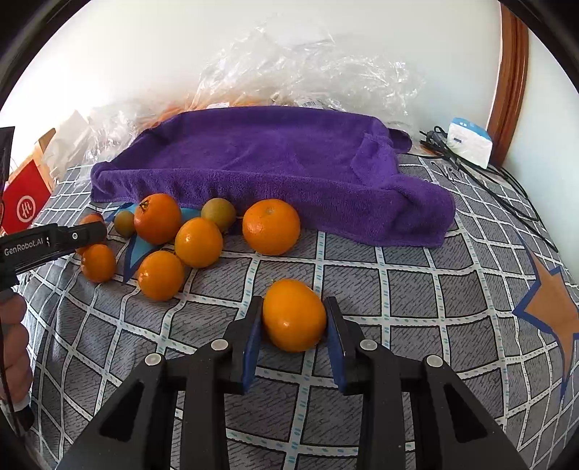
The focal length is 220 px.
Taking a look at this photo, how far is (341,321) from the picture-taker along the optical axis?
9.0 cm

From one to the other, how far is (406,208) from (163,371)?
164 mm

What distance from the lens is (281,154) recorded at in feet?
0.781

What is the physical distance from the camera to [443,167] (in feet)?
0.798

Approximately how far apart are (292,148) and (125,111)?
38.5 centimetres

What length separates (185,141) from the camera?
0.946 feet

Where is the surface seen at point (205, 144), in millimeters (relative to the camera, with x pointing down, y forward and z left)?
(-142, 271, 124)

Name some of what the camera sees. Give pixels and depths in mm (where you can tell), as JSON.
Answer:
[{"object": "smooth orange fruit", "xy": [294, 315], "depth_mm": 95}, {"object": "grey checked tablecloth", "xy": [416, 289], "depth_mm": 130}, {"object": "purple towel", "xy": [275, 159], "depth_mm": 230}, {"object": "red bag", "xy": [25, 206]}]

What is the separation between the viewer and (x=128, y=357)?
0.097 meters

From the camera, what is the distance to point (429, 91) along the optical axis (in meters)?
0.331

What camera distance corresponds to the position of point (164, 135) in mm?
272

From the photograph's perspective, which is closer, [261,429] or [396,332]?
[261,429]

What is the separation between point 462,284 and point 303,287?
0.122 m

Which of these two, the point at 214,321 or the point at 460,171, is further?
the point at 460,171

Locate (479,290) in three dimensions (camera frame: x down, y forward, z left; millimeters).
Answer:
(32, 117, -133)

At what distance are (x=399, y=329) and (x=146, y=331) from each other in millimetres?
154

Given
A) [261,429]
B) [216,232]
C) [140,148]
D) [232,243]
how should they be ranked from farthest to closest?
[140,148] → [232,243] → [216,232] → [261,429]

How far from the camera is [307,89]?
12.61 inches
